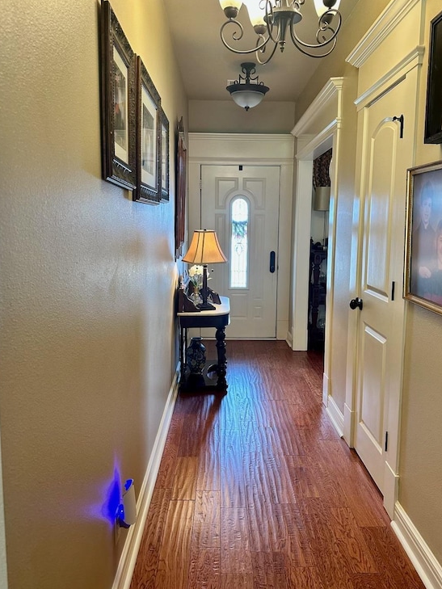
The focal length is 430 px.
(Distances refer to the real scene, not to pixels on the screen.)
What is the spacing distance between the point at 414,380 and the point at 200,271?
2175mm

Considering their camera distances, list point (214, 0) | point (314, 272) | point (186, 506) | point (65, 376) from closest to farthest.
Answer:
1. point (65, 376)
2. point (186, 506)
3. point (214, 0)
4. point (314, 272)

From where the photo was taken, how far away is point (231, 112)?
483 centimetres

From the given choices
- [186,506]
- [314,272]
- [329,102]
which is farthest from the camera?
[314,272]

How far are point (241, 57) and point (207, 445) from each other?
298 cm

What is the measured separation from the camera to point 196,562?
180cm

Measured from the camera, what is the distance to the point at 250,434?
2890 millimetres

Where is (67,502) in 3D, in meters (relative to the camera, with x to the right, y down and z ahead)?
(-0.36, 0.48, 1.03)

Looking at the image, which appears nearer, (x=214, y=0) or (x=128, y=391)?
(x=128, y=391)

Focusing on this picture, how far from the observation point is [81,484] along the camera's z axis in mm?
1132

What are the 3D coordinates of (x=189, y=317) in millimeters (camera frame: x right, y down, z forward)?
(-247, 176, 3441)

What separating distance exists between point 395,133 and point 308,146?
6.92 ft

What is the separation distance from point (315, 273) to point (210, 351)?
4.76ft

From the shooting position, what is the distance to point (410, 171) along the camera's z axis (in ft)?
5.98

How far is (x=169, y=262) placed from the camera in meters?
3.04

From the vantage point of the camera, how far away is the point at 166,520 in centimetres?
205

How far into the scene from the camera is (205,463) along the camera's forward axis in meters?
2.55

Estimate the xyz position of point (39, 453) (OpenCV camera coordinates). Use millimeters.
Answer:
(-352, 310, 867)

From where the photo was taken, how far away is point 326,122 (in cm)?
335

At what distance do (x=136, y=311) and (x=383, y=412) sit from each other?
1339mm

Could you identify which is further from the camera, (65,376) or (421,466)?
(421,466)

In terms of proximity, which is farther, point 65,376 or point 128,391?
point 128,391

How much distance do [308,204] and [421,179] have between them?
9.66 ft
